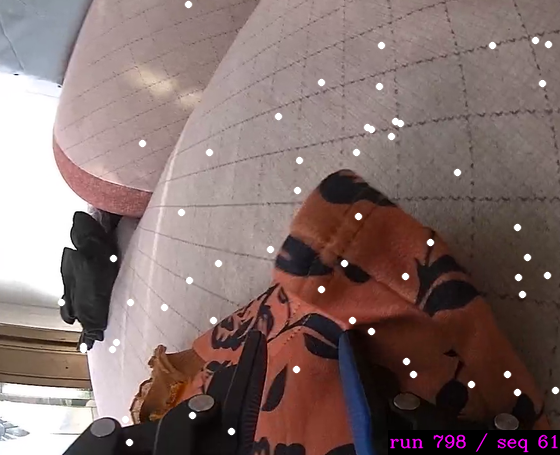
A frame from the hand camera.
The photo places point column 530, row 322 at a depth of 0.079 m.
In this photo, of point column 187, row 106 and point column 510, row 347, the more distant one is point column 187, row 106.
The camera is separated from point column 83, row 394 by 1.017 m.
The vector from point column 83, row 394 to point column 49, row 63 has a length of 1.154 m.
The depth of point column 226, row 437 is 0.068 m.
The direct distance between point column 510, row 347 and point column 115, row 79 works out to 0.490 m.
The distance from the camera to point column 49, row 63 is 0.430 m.
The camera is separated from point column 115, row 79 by 0.387 m.
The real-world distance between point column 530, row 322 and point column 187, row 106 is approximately 0.447 m.
